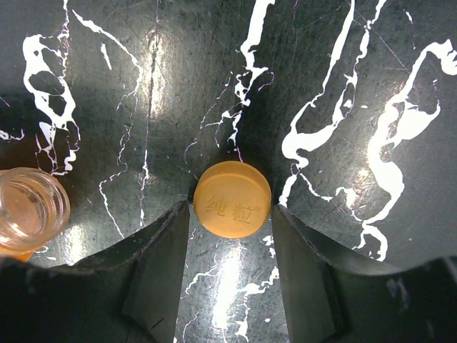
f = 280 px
What's the camera depth reading for the bottle located at [33, 199] (centimeters)? -> 14.6 centimeters
Quick one: is the orange cap located at [232, 196] under 2 centimeters wide? Answer yes or no. -> No
Report the depth value at the orange cap located at [232, 196]. Report lengths in centimeters. -> 13.4 centimeters
